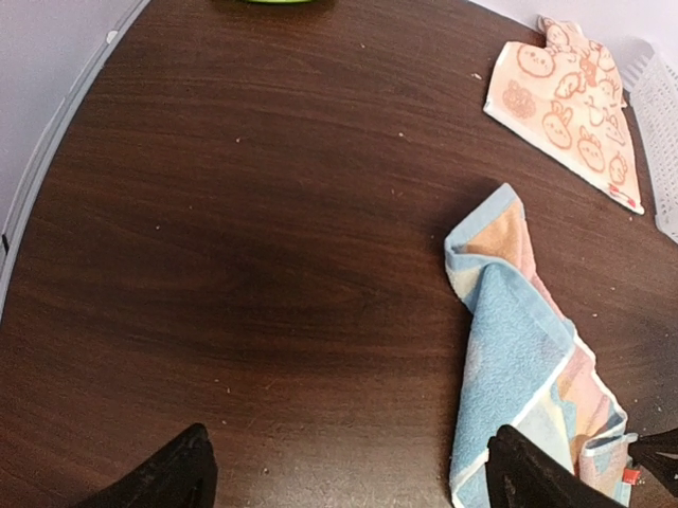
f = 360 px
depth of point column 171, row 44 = 255 mm.
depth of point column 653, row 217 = 355 mm.
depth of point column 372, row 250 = 245 mm.
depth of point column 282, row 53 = 277 mm.
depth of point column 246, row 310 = 214 mm.
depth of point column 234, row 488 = 181 mm.
